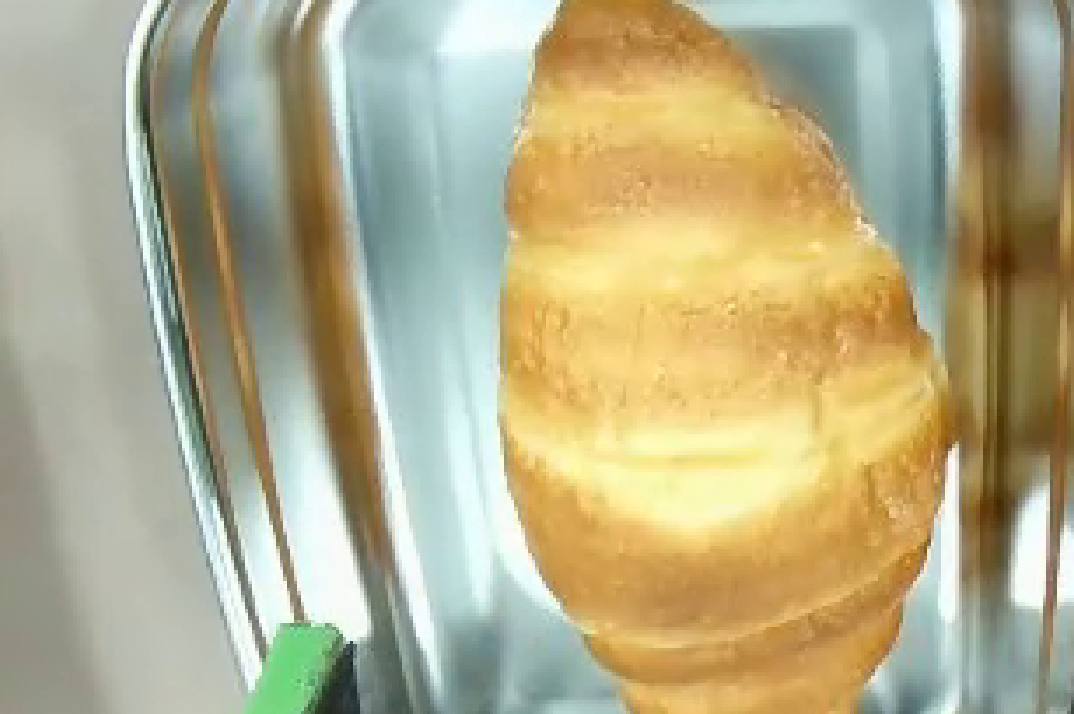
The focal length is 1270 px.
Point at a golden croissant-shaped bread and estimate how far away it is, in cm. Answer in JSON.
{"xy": [722, 379], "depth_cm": 16.9}
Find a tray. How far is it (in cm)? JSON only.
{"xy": [334, 47], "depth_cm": 19.1}
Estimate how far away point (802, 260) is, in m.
0.171
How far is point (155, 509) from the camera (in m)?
0.228
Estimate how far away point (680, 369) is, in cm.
16.9
